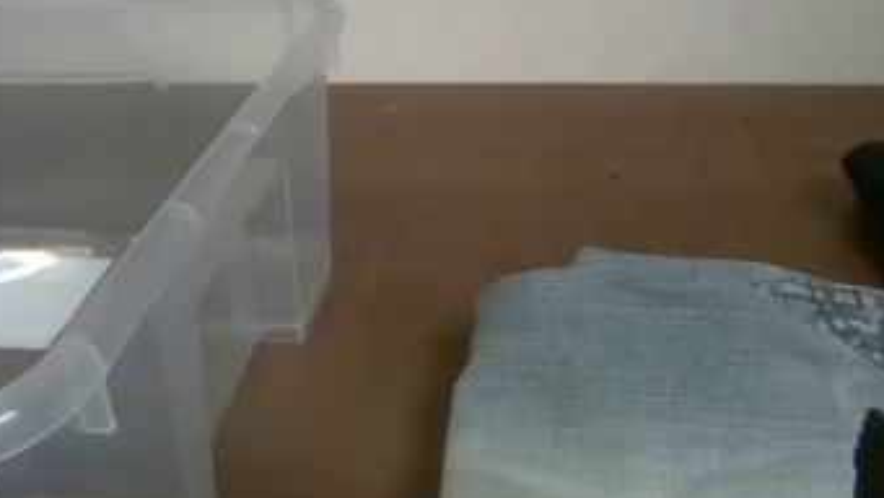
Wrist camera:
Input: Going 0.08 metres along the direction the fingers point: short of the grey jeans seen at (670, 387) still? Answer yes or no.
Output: yes
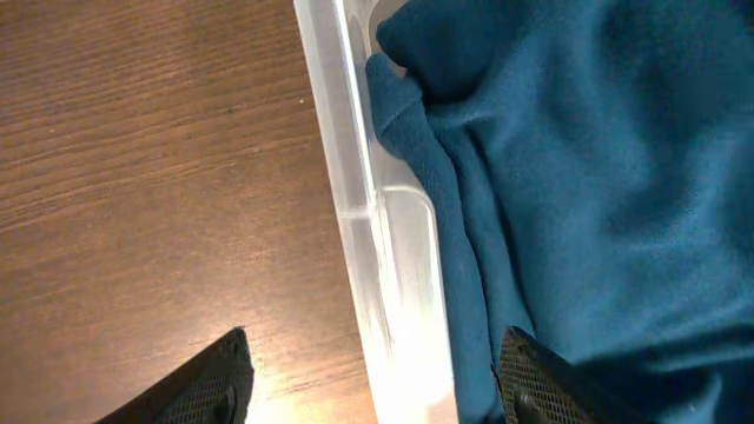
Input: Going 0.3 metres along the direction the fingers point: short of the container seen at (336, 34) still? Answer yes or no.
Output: no
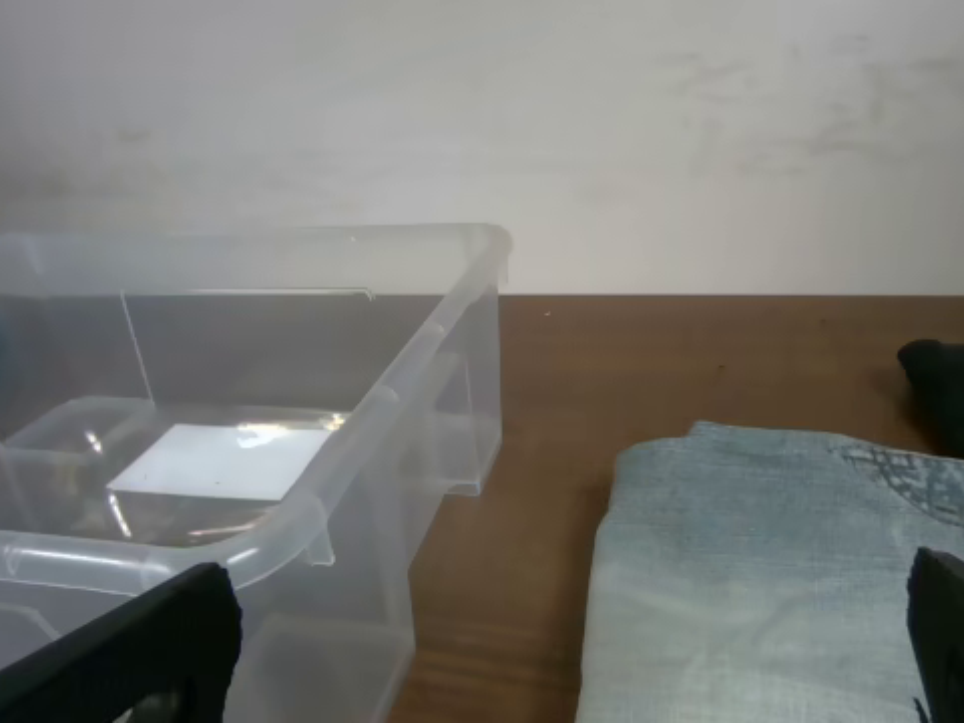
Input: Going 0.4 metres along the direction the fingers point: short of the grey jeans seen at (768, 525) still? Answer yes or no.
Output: no
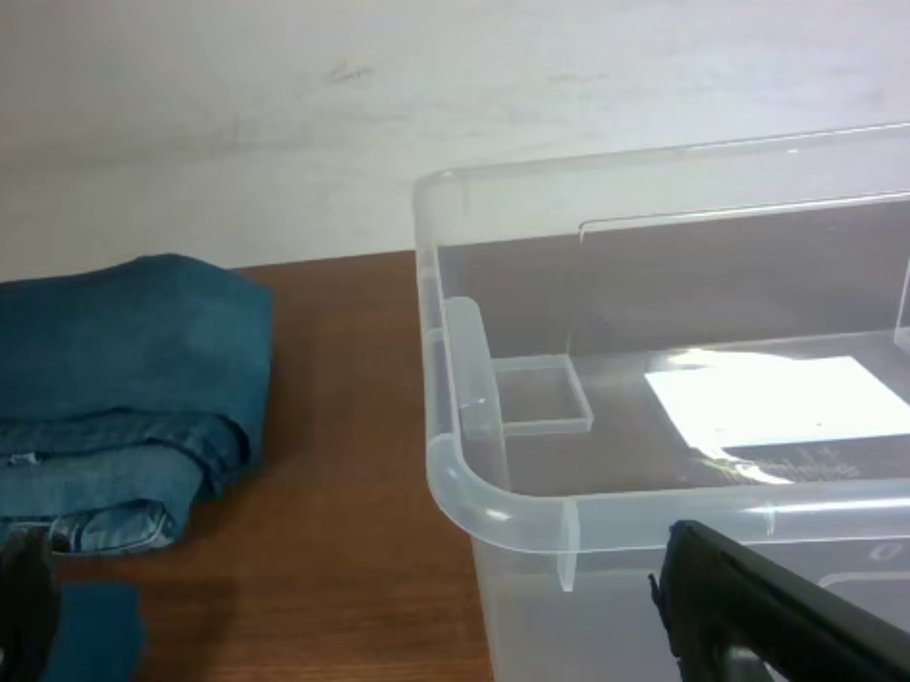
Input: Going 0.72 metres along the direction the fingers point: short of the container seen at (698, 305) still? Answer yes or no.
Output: no
